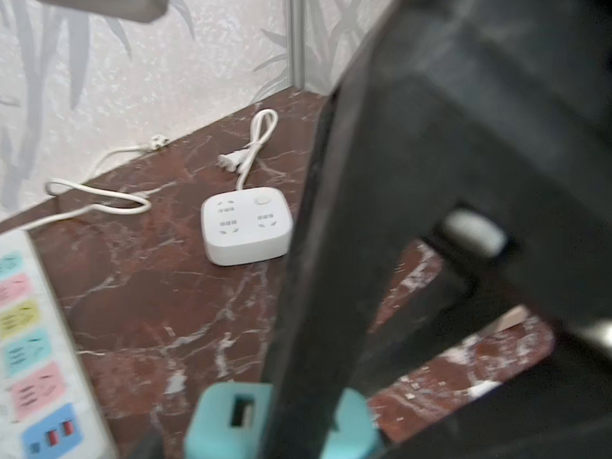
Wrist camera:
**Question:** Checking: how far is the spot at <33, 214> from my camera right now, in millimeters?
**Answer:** The depth is 474 mm.

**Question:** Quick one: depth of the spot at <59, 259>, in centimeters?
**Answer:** It's about 40.8 cm away.

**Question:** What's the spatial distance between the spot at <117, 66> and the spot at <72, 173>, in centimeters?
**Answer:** Around 17.2 cm, point to point.

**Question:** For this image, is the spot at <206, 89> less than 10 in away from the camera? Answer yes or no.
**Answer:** No

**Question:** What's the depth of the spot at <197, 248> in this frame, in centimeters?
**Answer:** Roughly 42.2 cm from the viewpoint.

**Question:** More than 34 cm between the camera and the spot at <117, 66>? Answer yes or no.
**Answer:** Yes

